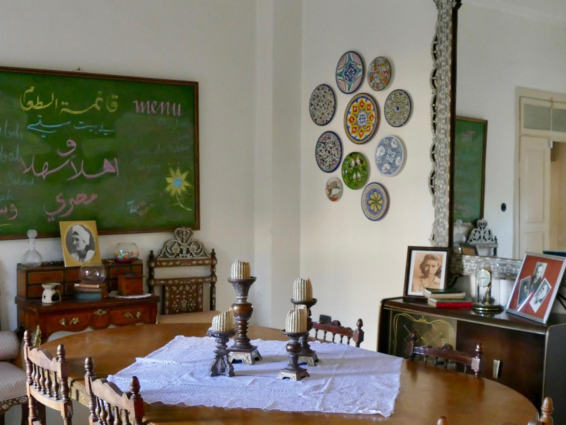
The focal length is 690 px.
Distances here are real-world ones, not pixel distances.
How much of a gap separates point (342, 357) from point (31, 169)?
255cm

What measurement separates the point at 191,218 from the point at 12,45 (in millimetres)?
1610

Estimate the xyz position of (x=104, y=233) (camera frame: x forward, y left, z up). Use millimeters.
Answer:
(4651, 1191, -140)

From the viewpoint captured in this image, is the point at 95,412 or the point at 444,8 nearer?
the point at 95,412

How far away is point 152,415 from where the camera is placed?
2.18 metres

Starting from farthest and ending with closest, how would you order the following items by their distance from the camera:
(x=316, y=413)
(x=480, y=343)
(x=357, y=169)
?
(x=357, y=169)
(x=480, y=343)
(x=316, y=413)

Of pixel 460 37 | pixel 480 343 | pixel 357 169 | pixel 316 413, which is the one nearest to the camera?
pixel 316 413

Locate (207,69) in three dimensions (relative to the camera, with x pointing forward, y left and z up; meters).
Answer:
(5.04, 0.55, 1.04)

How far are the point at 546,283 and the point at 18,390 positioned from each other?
281 cm

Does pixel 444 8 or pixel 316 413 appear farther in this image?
pixel 444 8

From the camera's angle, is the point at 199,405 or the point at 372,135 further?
the point at 372,135

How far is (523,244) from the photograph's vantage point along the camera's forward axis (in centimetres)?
349

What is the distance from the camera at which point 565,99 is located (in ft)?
10.8

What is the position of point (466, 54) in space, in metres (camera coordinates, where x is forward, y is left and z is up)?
(3.87, -1.04, 0.90)

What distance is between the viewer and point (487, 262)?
368cm

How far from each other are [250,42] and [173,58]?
63 cm

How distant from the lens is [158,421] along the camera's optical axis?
83.9 inches

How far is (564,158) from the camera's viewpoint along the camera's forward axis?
10.8 ft

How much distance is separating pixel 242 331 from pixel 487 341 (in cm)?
128

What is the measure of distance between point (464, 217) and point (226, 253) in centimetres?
197

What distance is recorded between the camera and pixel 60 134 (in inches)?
177

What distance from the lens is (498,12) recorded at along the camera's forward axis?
370 cm

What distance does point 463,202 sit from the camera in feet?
12.6
